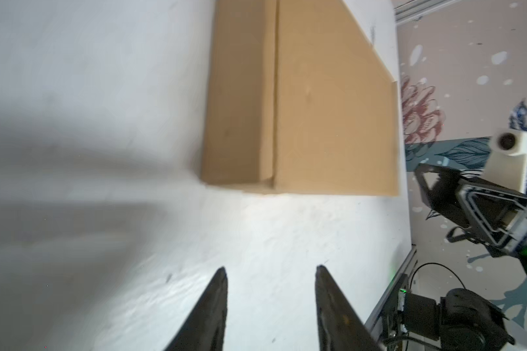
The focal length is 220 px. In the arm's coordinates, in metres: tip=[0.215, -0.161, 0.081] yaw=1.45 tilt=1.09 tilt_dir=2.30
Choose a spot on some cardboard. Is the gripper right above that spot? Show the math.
Cardboard: at (301, 127)
Where the gripper would land: (193, 259)
Gap right in the picture ≈ 0.021 m
Gap up in the picture ≈ 0.069 m
Picture right, in the arm's axes = (cos(yaw), sin(yaw)) = (cos(1.45), sin(1.45)) = (0.121, 0.993)
Picture up, in the arm's axes = (-sin(yaw), cos(yaw)) = (-0.993, 0.121)
Move = gap right · picture right + gap up · picture up = 0.021 · (0.121, 0.993) + 0.069 · (-0.993, 0.121) = (-0.066, 0.029) m
Goal = tip + move = (0.215, -0.161) + (-0.066, 0.029) = (0.149, -0.132) m
Length of the move = √((-0.066)² + 0.029²) = 0.072 m
Lined up (within 0.02 m)? 0.072 ≥ 0.02, so no
